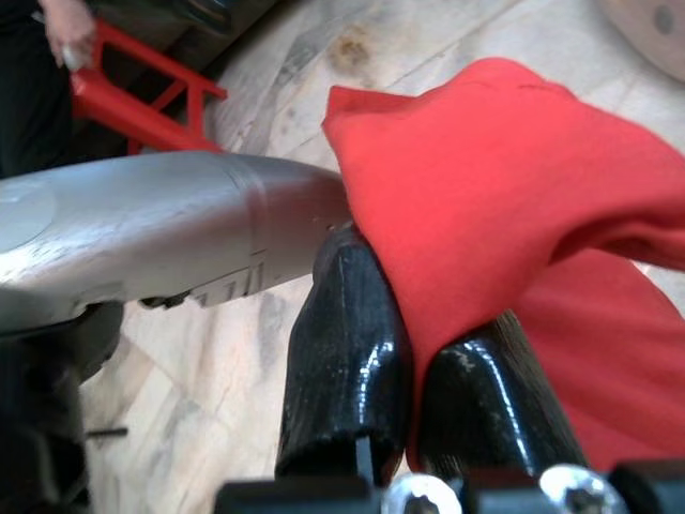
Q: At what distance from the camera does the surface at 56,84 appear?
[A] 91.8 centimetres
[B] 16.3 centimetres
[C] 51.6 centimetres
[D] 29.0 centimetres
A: [A] 91.8 centimetres
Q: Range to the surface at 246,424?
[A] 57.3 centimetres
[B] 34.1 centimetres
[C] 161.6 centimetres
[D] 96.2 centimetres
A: [D] 96.2 centimetres
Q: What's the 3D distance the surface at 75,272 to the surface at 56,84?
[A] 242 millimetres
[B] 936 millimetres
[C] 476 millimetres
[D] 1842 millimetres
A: [B] 936 millimetres
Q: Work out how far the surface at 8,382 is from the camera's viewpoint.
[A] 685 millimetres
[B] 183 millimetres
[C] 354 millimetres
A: [B] 183 millimetres
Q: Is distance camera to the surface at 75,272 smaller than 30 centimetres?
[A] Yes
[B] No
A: [A] Yes
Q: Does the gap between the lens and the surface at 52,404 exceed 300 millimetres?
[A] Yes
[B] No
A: [B] No
